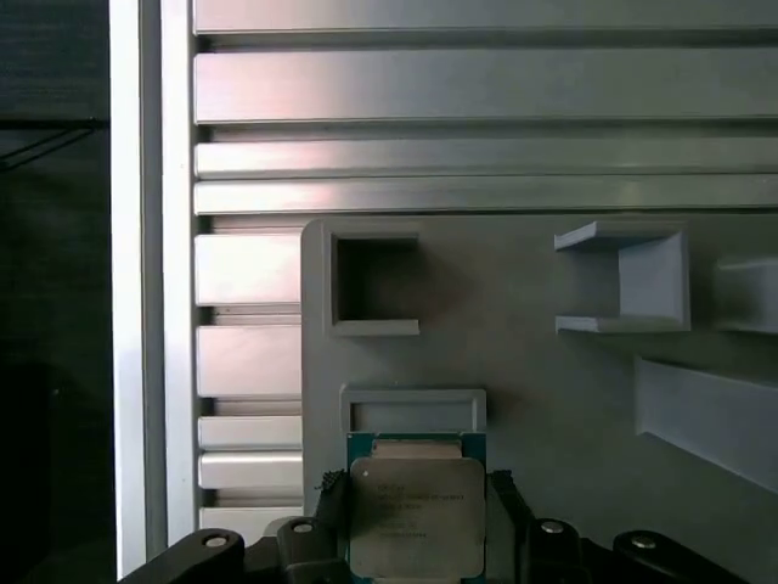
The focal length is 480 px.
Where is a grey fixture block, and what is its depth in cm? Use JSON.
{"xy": [649, 248], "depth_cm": 18.1}
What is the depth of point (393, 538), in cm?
15.0
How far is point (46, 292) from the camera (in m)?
1.046
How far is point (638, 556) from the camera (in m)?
0.101
